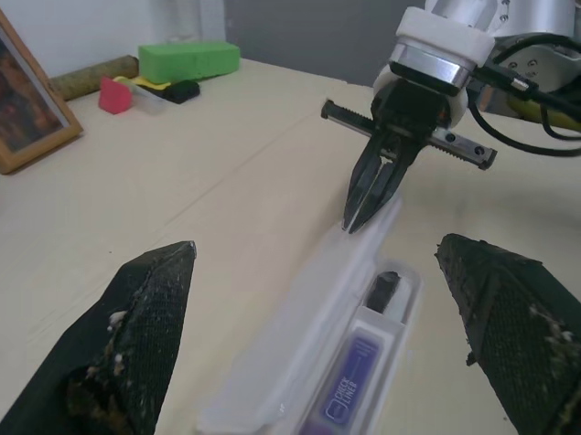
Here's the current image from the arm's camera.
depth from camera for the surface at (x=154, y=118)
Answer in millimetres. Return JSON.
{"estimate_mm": 577}
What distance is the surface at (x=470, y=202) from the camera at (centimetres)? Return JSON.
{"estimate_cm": 41.2}
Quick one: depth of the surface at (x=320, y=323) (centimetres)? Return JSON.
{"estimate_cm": 27.5}
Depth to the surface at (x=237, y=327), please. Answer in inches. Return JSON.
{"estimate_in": 10.8}
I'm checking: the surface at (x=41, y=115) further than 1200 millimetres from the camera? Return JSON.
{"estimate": false}
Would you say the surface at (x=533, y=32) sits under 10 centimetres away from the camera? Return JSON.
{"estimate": false}
